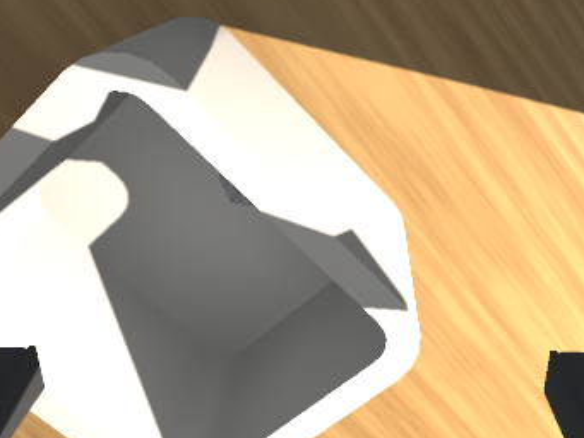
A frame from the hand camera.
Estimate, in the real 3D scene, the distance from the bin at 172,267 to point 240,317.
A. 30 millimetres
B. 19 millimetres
A

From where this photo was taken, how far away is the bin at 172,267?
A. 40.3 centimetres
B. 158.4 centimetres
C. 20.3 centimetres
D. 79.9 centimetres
C

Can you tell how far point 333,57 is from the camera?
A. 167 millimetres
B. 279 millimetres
A

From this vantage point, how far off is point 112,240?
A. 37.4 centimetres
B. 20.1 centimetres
B

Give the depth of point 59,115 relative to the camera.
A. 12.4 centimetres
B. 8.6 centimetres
A

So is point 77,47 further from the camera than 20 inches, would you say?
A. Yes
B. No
B

